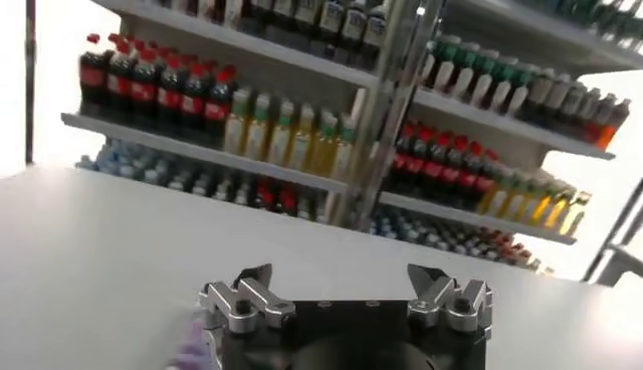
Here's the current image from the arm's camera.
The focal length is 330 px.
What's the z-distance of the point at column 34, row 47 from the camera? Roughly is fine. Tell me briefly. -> The point at column 34, row 47 has a depth from the camera of 84 cm.
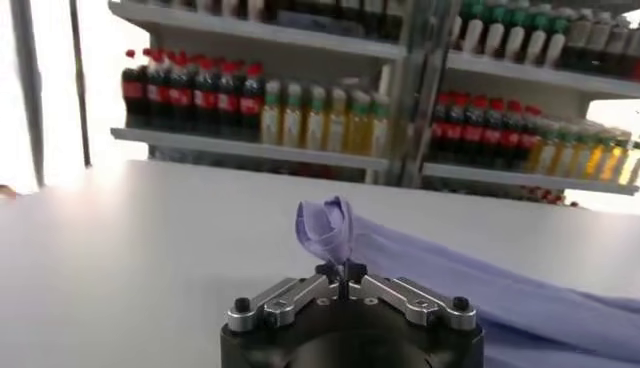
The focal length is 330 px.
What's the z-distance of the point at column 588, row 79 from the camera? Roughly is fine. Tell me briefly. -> The point at column 588, row 79 has a depth from the camera of 110 cm.
